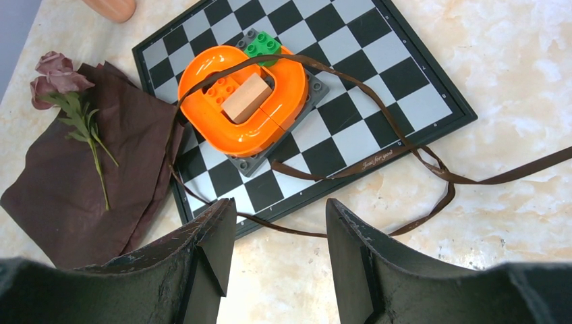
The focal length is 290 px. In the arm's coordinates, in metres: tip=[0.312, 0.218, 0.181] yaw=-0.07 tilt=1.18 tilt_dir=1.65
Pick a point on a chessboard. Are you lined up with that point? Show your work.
Chessboard: at (356, 34)
Where the gripper would land if lowered straight down: (333, 227)
Offset right in the picture ≈ 0.039 m
Offset up in the picture ≈ 0.200 m
Picture right, in the arm's axes = (cos(yaw), sin(yaw)) = (cos(-0.07), sin(-0.07)) = (0.998, -0.070)
Picture up, in the arm's axes = (-sin(yaw), cos(yaw)) = (0.070, 0.998)
Move = offset right × picture right + offset up × picture up = 0.039 × (0.998, -0.070) + 0.200 × (0.070, 0.998) = (0.053, 0.197) m
Goal = tip + move = (0.312, 0.218) + (0.053, 0.197) = (0.365, 0.415) m
Distance to move = √(0.053² + 0.197²) = 0.204 m
Lined up (within 0.02 m)? 0.204 ≥ 0.02, so no
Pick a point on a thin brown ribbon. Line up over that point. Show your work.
Thin brown ribbon: at (388, 154)
Where the gripper would land if lowered straight down: (333, 227)
Offset right in the picture ≈ 0.059 m
Offset up in the picture ≈ 0.060 m
Picture right, in the arm's axes = (cos(yaw), sin(yaw)) = (cos(-0.07), sin(-0.07)) = (0.998, -0.070)
Picture up, in the arm's axes = (-sin(yaw), cos(yaw)) = (0.070, 0.998)
Move = offset right × picture right + offset up × picture up = 0.059 × (0.998, -0.070) + 0.060 × (0.070, 0.998) = (0.063, 0.056) m
Goal = tip + move = (0.312, 0.218) + (0.063, 0.056) = (0.375, 0.274) m
Distance to move = √(0.063² + 0.056²) = 0.084 m
Lined up to begin with (within 0.02 m)? 0.084 ≥ 0.02, so no
